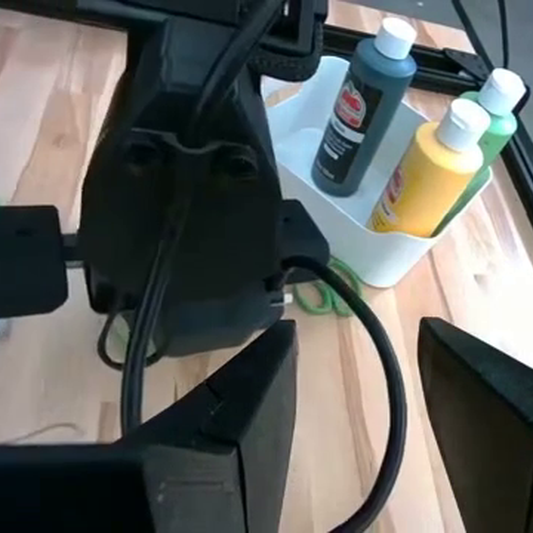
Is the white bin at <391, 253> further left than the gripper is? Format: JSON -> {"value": false}
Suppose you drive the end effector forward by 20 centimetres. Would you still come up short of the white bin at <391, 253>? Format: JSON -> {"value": true}
